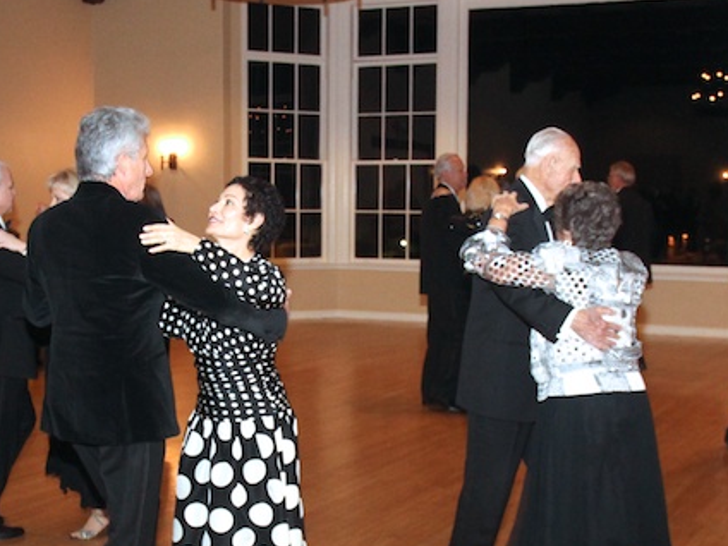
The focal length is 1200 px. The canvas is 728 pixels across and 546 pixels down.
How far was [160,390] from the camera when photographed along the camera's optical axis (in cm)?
307

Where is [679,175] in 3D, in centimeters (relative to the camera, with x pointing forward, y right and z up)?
(1221, 318, 98)

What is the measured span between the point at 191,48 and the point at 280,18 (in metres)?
1.05

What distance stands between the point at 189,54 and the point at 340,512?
857cm

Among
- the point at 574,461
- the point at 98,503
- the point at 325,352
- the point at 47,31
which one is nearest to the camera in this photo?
the point at 574,461

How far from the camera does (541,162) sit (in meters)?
3.77

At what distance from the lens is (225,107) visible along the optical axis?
507 inches

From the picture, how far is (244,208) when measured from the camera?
10.6 ft

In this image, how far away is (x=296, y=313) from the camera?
43.9 feet

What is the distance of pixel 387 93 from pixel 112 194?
1045cm

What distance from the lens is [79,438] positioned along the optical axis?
3009mm

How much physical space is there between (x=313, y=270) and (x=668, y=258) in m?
3.83

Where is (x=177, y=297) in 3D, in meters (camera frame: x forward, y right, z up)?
(2.96, -0.46, -0.06)

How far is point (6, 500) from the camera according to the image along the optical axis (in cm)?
548

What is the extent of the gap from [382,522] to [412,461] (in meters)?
1.20

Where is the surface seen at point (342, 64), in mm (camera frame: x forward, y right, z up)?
(13403, -239, 2310)

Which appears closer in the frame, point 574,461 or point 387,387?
point 574,461

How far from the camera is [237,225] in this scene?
3226 millimetres

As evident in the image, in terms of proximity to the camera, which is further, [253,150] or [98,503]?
[253,150]

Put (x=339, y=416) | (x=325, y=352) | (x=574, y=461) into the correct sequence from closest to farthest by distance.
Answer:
(x=574, y=461) → (x=339, y=416) → (x=325, y=352)

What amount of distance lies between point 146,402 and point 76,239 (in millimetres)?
445

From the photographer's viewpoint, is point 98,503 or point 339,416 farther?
point 339,416

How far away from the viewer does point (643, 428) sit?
11.8 ft
